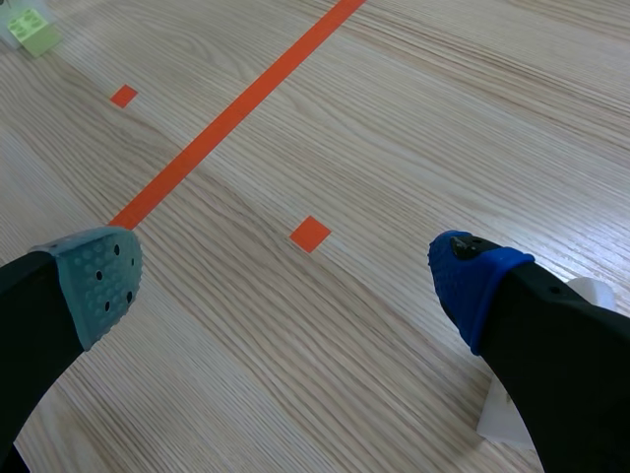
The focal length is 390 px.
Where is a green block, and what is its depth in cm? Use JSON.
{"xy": [33, 32], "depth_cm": 35.7}
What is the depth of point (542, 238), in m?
0.223
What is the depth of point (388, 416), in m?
0.199
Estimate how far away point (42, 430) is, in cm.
22.5
